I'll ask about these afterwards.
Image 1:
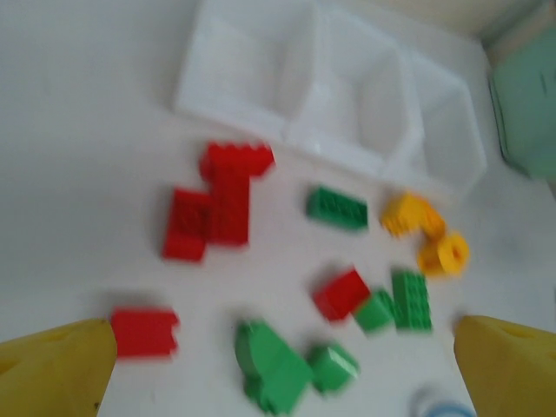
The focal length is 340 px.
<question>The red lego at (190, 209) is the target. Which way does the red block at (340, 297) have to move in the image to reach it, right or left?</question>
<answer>Left.</answer>
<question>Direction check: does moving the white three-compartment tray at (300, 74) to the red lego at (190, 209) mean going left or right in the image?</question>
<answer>Left.</answer>
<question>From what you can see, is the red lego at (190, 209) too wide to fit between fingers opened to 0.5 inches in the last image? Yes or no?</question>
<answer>Yes.</answer>
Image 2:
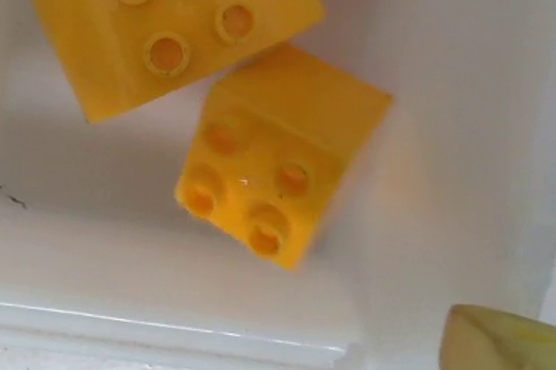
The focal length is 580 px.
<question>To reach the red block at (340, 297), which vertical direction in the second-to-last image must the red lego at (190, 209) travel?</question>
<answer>Down.</answer>
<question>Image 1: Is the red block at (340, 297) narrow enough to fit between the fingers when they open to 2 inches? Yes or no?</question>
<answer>Yes.</answer>
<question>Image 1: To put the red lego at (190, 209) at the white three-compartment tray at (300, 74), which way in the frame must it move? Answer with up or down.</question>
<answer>Up.</answer>
